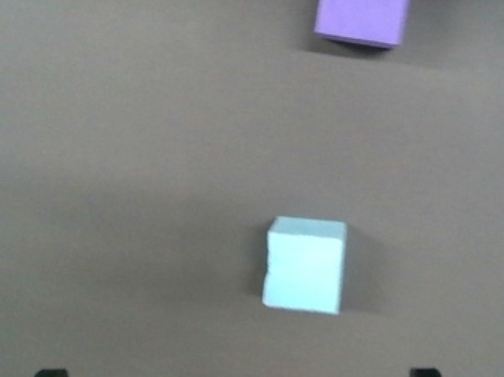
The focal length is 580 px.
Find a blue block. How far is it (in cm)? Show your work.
Pixel: (307, 249)
Edge pixels: (269, 262), (344, 268)
Size in the image = sqrt((344 - 269)^2 + (268 - 262)^2) = 75 px
Real size: about 5.8 cm
Distance = focal length * real size / size in the image = 580 * 5.8 / 75 = 44.9 cm
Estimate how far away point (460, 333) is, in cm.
50.4
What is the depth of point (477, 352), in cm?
50.4
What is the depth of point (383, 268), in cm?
50.6
